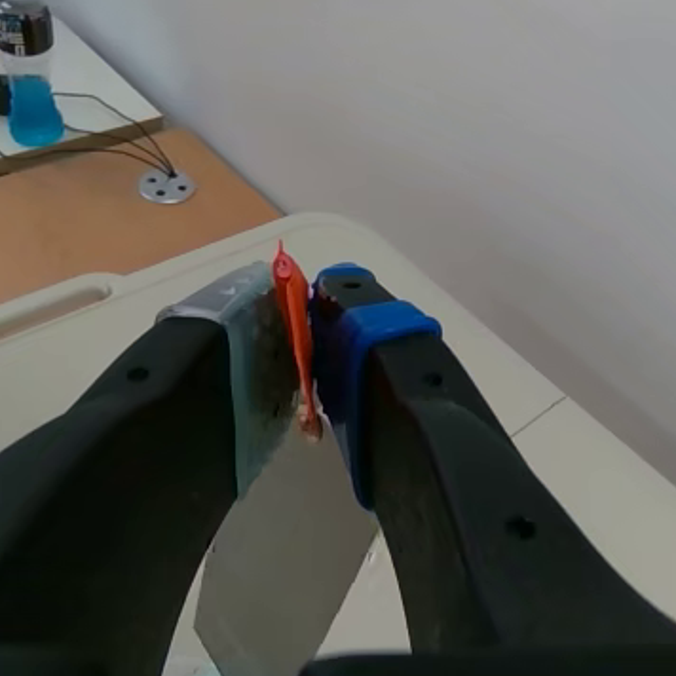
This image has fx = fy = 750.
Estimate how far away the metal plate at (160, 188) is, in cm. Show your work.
True size ≈ 7.1 cm
Edges: (139, 184), (194, 190)
Size in pixels = sqrt((194 - 139)^2 + (190 - 184)^2) = 55 px
Distance from the camera = focal length * true size / size in pixels = 750 * 7.1 / 55 = 96.8 cm
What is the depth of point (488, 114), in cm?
67.2
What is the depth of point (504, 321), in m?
0.752
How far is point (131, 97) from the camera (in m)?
1.101
